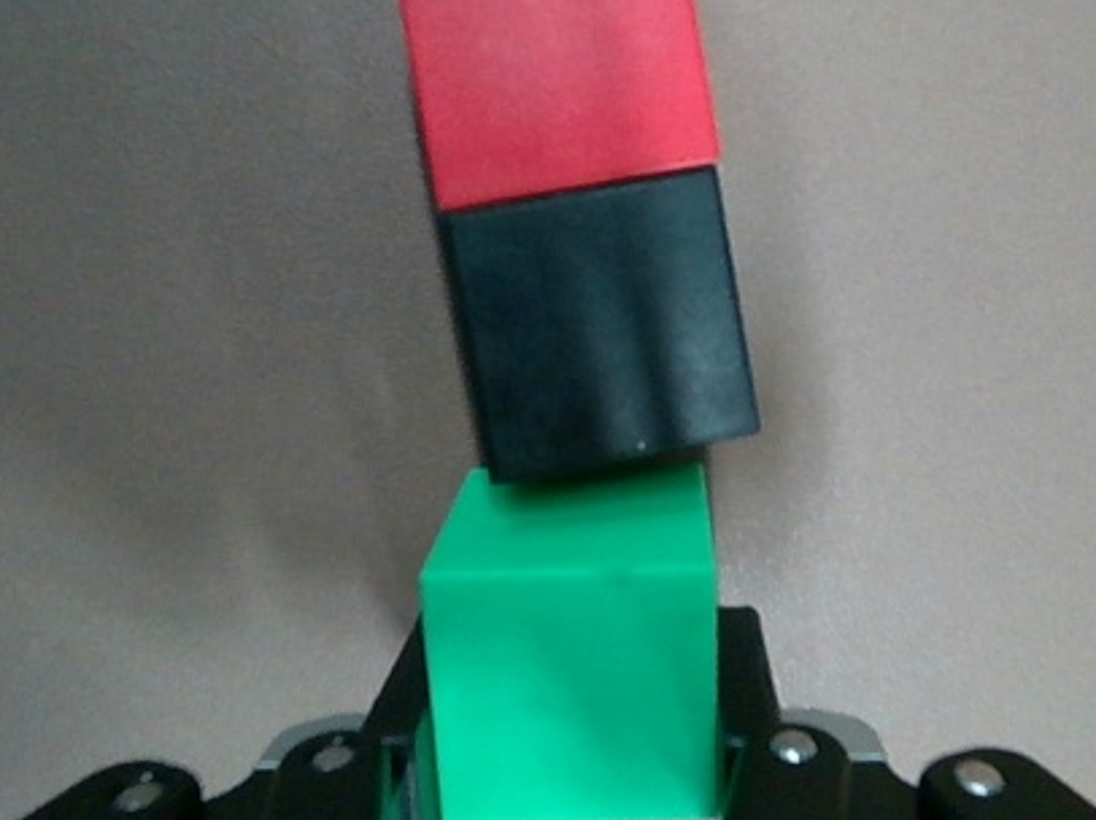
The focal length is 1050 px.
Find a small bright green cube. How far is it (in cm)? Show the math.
Location: (570, 594)
Endpoints: (426, 650), (715, 642)
Size in the image = sqrt((715 - 426)**2 + (650 - 642)**2) = 289 px
Actual size ~ 3.4 cm
Depth = focal length * actual size / size in the image = 1050 * 3.4 / 289 = 12.4 cm
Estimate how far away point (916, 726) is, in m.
0.179
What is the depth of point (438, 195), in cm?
12.0
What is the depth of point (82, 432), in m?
0.156
